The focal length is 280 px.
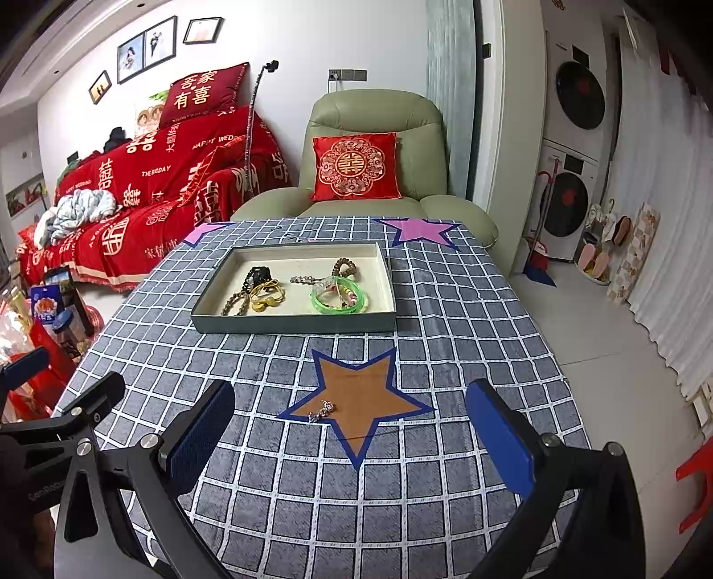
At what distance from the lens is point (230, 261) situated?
0.490 m

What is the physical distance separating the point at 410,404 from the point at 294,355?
152 millimetres

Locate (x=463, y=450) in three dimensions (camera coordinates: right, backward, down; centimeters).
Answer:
(11.5, -23.0, 14.6)

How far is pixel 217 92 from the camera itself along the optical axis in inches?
47.94

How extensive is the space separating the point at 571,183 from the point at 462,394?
6.206ft

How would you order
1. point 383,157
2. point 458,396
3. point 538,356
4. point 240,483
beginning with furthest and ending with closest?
point 383,157, point 538,356, point 458,396, point 240,483

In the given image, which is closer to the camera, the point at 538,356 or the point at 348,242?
the point at 538,356

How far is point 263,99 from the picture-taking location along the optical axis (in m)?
1.434

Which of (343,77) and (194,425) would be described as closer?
(194,425)

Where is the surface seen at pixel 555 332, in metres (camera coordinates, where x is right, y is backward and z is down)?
(1.078, -1.128, 0.147)

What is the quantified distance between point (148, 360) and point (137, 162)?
2.005 m

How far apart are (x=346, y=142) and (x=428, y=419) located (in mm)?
1257

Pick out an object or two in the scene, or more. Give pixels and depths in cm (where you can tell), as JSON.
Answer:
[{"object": "green bangle", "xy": [340, 302]}, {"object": "brown star", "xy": [361, 392], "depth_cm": 29.2}, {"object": "small silver jewel", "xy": [322, 411], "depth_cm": 27.1}, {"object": "shallow grey-green tray", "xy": [294, 325], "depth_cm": 35.4}]

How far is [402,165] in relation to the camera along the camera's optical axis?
3.922ft

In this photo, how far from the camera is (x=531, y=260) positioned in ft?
4.720

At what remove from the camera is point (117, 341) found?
1.101 feet

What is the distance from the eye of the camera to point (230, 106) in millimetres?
1301

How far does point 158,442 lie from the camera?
0.061 meters
